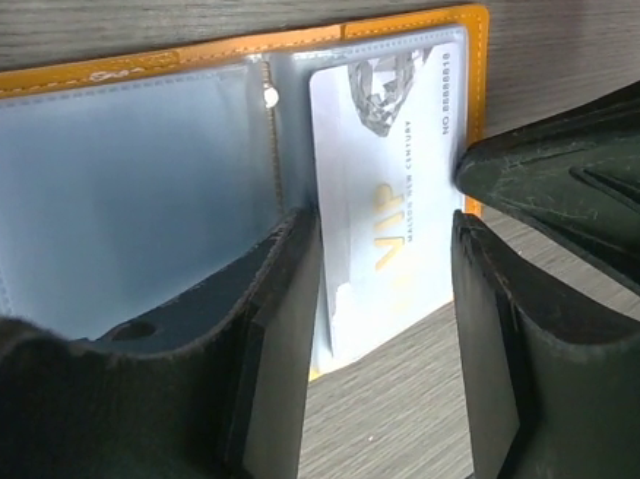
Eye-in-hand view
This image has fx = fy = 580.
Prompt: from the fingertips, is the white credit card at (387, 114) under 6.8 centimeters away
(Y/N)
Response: Y

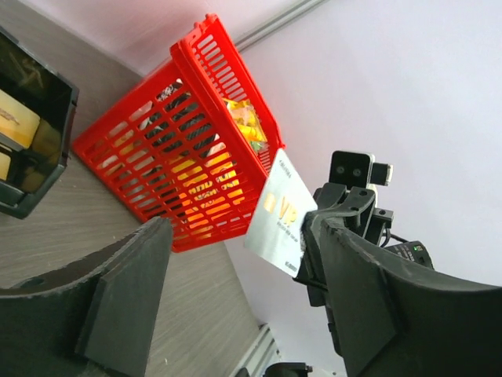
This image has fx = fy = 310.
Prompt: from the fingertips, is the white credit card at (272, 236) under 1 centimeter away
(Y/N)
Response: N

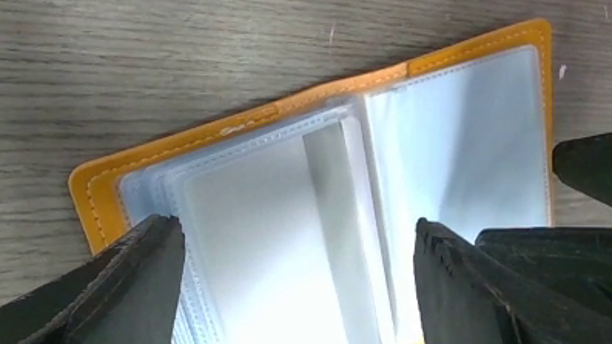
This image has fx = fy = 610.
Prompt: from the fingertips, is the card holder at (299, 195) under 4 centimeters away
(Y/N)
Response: Y

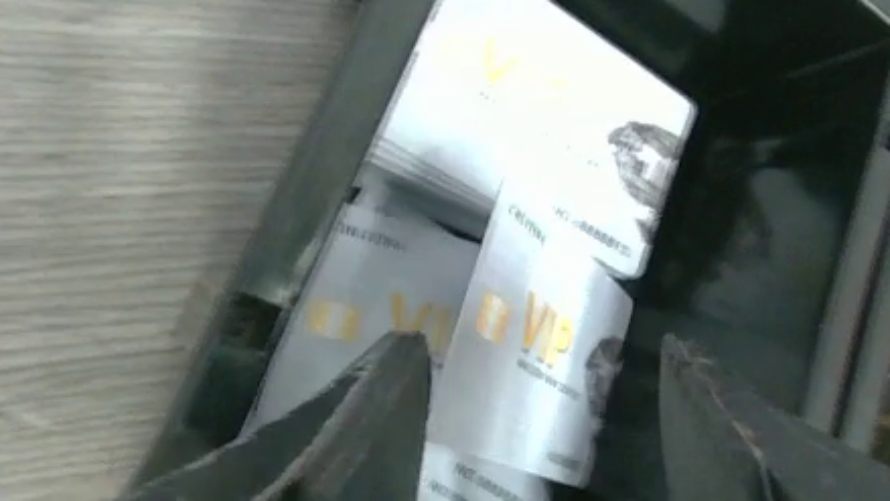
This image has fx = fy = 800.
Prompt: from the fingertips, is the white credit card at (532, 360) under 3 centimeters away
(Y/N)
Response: N

